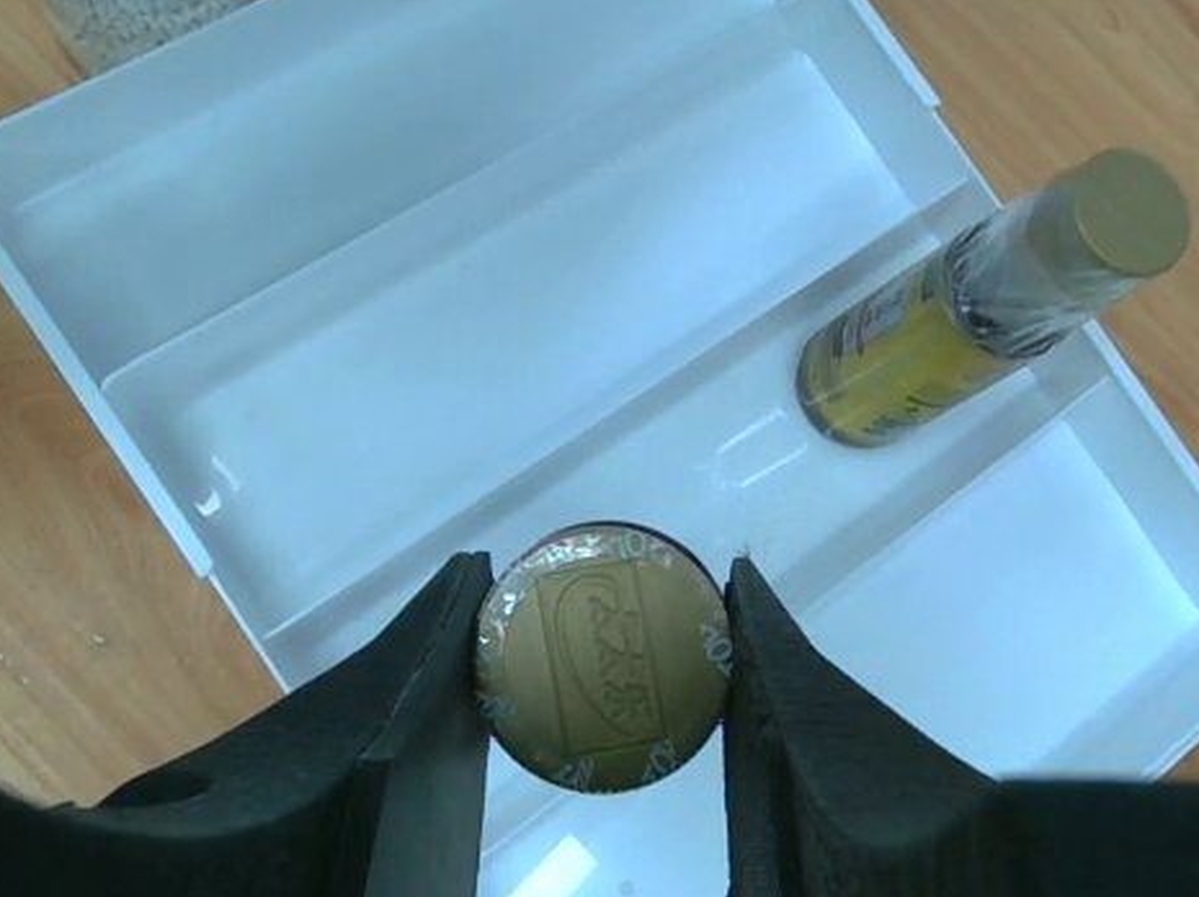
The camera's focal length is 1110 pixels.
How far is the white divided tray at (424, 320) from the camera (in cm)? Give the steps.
True size ≈ 27.0 cm
Edge pixels: (267, 663), (974, 167)
Apparent size = √((974 − 267)² + (663 − 167)²) = 864 px
Distance from the camera = focal length × true size / apparent size = 1110 × 27.0 / 864 = 34.7 cm
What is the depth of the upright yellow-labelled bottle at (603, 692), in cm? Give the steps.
True size ≈ 2.9 cm
Edge pixels: (603, 521), (603, 795)
Apparent size = 795 − 521 = 274 px
Distance from the camera = focal length × true size / apparent size = 1110 × 2.9 / 274 = 11.7 cm
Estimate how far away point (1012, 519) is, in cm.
38.0
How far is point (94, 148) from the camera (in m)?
0.330
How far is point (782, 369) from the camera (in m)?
0.372
